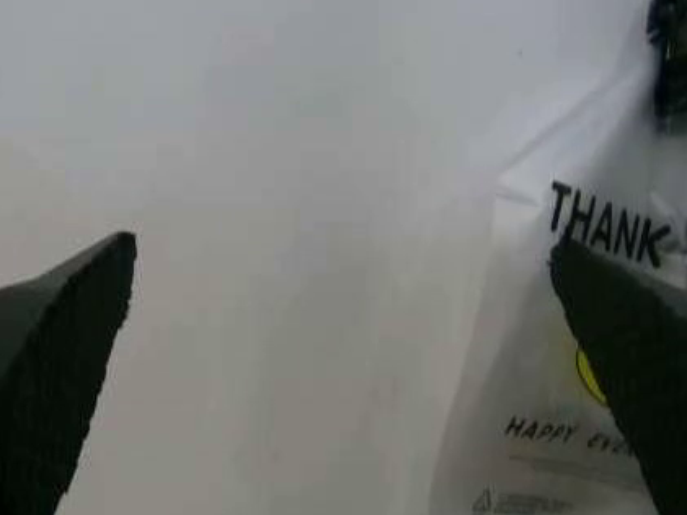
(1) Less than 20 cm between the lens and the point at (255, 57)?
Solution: no
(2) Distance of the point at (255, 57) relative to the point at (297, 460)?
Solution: 29.8 cm
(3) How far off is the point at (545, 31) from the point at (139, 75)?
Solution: 36.0 cm
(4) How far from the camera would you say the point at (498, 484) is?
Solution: 46.5 cm
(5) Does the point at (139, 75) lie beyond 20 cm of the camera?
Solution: yes
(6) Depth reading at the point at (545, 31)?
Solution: 46.5 cm
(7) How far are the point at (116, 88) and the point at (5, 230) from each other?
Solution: 16.0 cm
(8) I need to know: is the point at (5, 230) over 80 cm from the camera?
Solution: no
